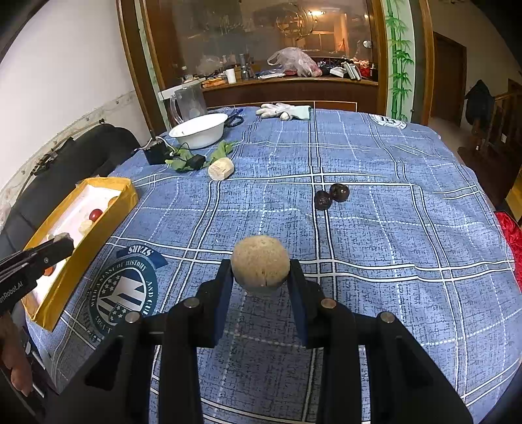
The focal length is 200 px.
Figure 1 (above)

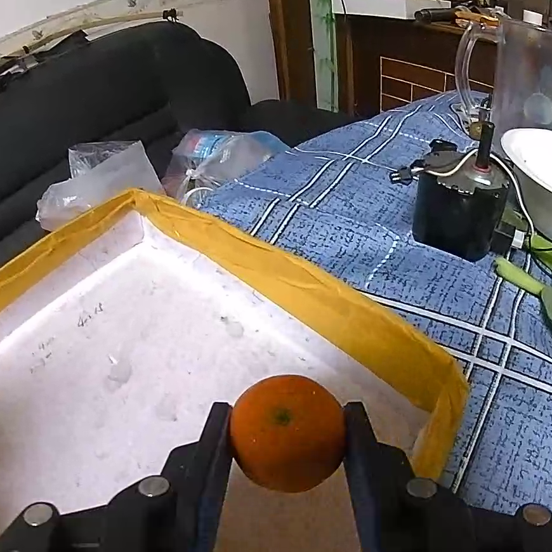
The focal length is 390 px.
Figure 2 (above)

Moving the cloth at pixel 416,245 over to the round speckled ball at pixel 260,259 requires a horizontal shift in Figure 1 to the left.
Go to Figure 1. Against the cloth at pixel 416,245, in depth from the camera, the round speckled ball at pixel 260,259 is closer.
